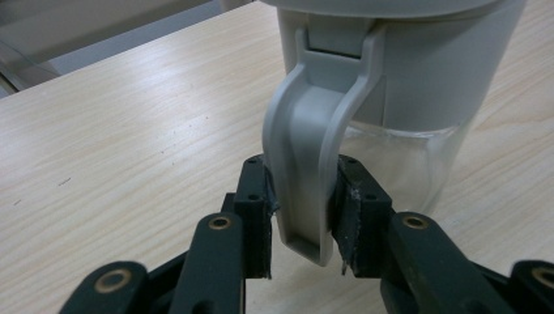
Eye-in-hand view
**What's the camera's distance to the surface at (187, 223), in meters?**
Along the camera's viewing axis, the surface at (187, 223) is 0.164 m out.

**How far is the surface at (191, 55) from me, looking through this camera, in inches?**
From the viewpoint of this photo, the surface at (191, 55) is 12.3 in away.

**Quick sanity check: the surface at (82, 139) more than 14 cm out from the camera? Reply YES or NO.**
YES

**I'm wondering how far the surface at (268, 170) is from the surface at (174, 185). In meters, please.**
The distance from the surface at (174, 185) to the surface at (268, 170) is 0.118 m.

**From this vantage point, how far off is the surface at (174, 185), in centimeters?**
The surface at (174, 185) lies at roughly 18.5 cm from the camera.

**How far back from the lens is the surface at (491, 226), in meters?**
From the lens, the surface at (491, 226) is about 0.134 m away.

